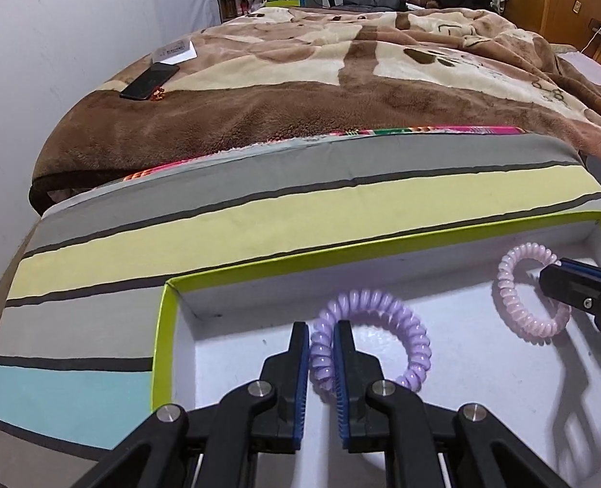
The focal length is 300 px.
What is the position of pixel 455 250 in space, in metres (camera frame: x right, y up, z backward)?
(0.076, -0.003, -0.132)

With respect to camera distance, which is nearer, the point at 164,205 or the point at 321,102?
the point at 164,205

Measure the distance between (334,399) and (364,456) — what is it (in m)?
0.029

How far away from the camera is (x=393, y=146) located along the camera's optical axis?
217 mm

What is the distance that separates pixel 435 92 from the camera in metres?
0.435

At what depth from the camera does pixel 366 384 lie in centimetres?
7.8

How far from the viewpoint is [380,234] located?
0.169m

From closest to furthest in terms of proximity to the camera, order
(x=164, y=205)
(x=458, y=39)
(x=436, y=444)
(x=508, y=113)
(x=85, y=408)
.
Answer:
(x=436, y=444), (x=85, y=408), (x=164, y=205), (x=508, y=113), (x=458, y=39)

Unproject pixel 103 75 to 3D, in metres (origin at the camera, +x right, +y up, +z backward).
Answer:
(-1.015, 0.859, -1.083)

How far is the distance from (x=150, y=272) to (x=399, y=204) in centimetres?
16.2

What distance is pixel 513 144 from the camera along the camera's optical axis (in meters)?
0.223

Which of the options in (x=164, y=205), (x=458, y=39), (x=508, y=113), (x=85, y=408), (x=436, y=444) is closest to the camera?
(x=436, y=444)

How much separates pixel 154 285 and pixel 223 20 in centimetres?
251.3

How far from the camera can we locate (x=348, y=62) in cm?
54.8

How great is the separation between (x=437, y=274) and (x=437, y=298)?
12mm

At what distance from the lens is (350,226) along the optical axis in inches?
6.85

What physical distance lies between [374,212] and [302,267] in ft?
0.244

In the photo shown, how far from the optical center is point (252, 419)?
2.58 inches

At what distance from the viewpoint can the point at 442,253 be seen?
0.432 feet

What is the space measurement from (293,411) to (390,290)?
0.086 meters

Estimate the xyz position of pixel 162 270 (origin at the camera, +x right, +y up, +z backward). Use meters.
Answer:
(-0.085, -0.016, -0.168)

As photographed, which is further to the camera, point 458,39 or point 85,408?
point 458,39

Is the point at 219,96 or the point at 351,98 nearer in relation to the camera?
the point at 351,98
